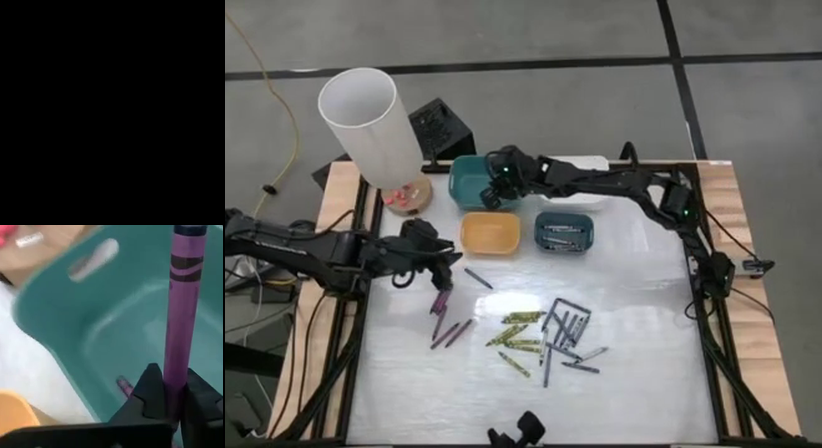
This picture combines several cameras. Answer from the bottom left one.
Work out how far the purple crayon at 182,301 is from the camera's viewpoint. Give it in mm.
It's roughly 67 millimetres from the lens.

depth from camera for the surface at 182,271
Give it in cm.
It's roughly 6.3 centimetres from the lens.

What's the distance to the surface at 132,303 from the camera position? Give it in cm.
23.5 centimetres or so.

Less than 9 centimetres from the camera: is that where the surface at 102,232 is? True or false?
false

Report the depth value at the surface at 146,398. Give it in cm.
It's roughly 7.1 centimetres from the lens.

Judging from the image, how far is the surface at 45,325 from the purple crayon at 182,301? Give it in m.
Straight line: 0.139 metres.

